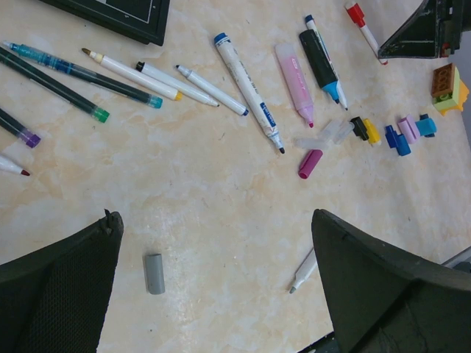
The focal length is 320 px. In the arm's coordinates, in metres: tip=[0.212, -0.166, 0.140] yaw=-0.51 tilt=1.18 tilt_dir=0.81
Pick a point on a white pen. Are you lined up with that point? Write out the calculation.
White pen: at (193, 77)
Where the gripper would land, going straight down: (135, 232)
Gap right in the picture ≈ 0.043 m
Gap up in the picture ≈ 0.145 m
Picture right, in the arm's axes = (cos(yaw), sin(yaw)) = (cos(-0.51), sin(-0.51)) = (0.873, -0.488)
Picture up, in the arm's axes = (-sin(yaw), cos(yaw)) = (0.488, 0.873)
Move = gap right · picture right + gap up · picture up = 0.043 · (0.873, -0.488) + 0.145 · (0.488, 0.873) = (0.108, 0.106) m
Goal = tip + move = (0.212, -0.166) + (0.108, 0.106) = (0.320, -0.060) m
Distance to move = √(0.108² + 0.106²) = 0.151 m
Lined up (within 0.02 m)? 0.151 ≥ 0.02, so no
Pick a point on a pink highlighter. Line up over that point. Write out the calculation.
Pink highlighter: at (284, 49)
Where the gripper would land, going straight down: (135, 232)
Gap right in the picture ≈ 0.154 m
Gap up in the picture ≈ 0.214 m
Picture right, in the arm's axes = (cos(yaw), sin(yaw)) = (cos(-0.51), sin(-0.51)) = (0.873, -0.488)
Picture up, in the arm's axes = (-sin(yaw), cos(yaw)) = (0.488, 0.873)
Move = gap right · picture right + gap up · picture up = 0.154 · (0.873, -0.488) + 0.214 · (0.488, 0.873) = (0.239, 0.112) m
Goal = tip + move = (0.212, -0.166) + (0.239, 0.112) = (0.451, -0.054) m
Distance to move = √(0.239² + 0.112²) = 0.264 m
Lined up to begin with (within 0.02 m)? 0.264 ≥ 0.02, so no
